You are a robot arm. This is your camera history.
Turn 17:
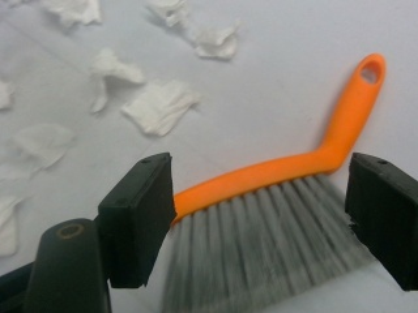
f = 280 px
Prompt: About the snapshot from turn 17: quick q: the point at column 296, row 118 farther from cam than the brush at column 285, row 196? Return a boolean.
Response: True

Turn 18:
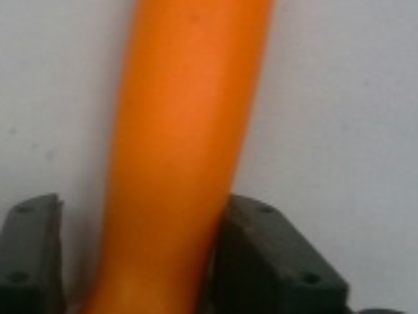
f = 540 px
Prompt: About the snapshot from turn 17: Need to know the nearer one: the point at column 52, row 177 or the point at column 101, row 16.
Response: Of the point at column 52, row 177 and the point at column 101, row 16, nearest the camera position is the point at column 52, row 177.

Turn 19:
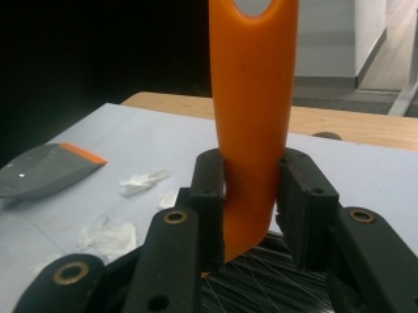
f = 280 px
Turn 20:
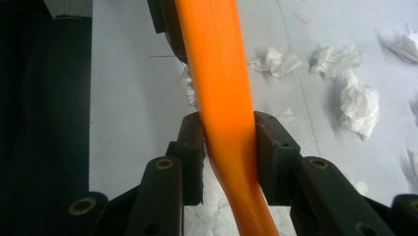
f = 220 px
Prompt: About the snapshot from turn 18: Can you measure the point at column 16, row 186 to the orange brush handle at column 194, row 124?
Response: Going straight from the point at column 16, row 186 to the orange brush handle at column 194, row 124 covers 4 cm.

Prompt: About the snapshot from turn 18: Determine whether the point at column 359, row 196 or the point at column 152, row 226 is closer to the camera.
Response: Of the point at column 359, row 196 and the point at column 152, row 226, the lower depth value goes to the point at column 152, row 226.

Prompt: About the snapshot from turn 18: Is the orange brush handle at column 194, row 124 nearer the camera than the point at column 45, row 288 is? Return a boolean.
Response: False

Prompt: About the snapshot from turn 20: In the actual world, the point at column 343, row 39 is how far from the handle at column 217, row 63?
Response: Between the point at column 343, row 39 and the handle at column 217, row 63, the distance is 21 cm.

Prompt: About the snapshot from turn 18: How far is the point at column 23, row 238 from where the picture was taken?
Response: Looking through the camera, the point at column 23, row 238 is about 7 cm away.

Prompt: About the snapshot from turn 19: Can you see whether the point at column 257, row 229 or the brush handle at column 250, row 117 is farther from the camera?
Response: Of the point at column 257, row 229 and the brush handle at column 250, row 117, the one sitting further away is the point at column 257, row 229.

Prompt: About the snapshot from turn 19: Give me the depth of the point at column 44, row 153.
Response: Along the camera's viewing axis, the point at column 44, row 153 is 59 cm out.

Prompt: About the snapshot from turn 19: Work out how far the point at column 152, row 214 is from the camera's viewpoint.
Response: The range from the camera to the point at column 152, row 214 is 36 cm.

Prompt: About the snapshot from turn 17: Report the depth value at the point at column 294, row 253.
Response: The range from the camera to the point at column 294, row 253 is 16 cm.

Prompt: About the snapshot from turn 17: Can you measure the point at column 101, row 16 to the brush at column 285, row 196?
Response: The direct distance between the point at column 101, row 16 and the brush at column 285, row 196 works out to 21 cm.

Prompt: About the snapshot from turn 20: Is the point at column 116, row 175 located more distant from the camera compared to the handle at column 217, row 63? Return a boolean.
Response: True

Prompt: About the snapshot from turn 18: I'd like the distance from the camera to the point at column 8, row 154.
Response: The range from the camera to the point at column 8, row 154 is 10 cm.

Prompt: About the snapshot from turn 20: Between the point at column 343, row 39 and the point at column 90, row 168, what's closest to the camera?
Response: Out of the point at column 343, row 39 and the point at column 90, row 168, closest to the camera is the point at column 90, row 168.

